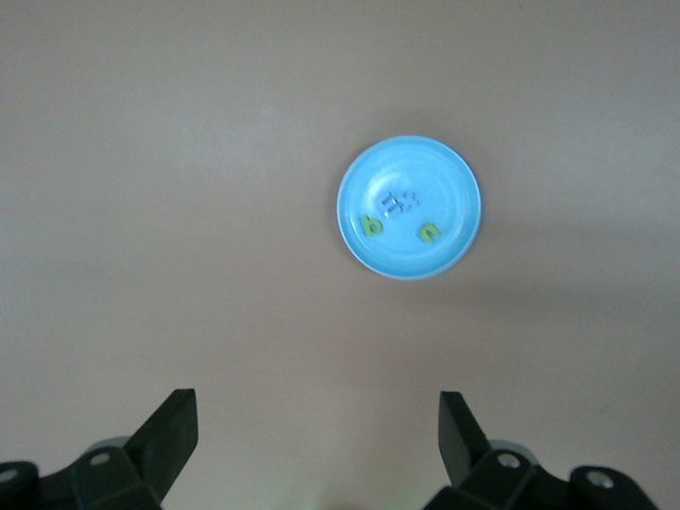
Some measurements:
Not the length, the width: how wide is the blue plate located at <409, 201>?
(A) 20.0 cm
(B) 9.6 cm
A
